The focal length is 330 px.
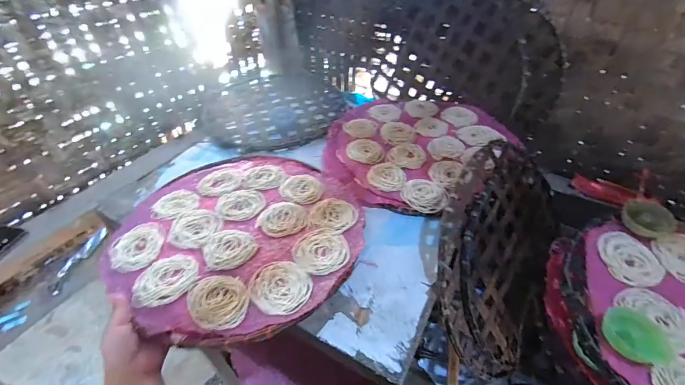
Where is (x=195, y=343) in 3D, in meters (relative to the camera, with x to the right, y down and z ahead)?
(-0.177, 0.182, 0.398)

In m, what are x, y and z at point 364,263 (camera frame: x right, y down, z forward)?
(0.034, 0.111, 0.512)

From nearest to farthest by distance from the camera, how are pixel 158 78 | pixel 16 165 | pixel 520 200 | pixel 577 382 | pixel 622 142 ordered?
pixel 577 382
pixel 520 200
pixel 16 165
pixel 622 142
pixel 158 78

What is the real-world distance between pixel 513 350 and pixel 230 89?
0.890m

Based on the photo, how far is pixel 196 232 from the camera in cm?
52.0

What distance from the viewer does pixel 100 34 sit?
73.3cm

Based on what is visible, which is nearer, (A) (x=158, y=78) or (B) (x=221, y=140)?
(B) (x=221, y=140)

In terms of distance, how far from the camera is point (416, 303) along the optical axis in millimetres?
456

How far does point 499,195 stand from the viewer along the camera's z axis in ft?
1.816

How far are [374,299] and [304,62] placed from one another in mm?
906

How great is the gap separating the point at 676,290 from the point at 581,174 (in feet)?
1.622

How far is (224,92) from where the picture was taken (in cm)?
91.0

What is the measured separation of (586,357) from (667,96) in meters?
0.604

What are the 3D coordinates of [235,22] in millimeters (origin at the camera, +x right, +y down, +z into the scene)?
(-312, -493, 960)

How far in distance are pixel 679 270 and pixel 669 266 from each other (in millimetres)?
11

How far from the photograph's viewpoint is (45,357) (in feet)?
2.305

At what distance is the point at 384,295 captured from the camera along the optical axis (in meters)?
0.470

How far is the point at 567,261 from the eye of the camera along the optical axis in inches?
17.76

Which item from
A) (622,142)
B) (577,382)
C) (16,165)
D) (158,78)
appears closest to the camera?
(577,382)

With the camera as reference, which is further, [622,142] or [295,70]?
[295,70]

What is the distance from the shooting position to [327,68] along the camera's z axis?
1089mm

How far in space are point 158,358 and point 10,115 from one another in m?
0.600

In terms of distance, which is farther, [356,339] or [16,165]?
[16,165]
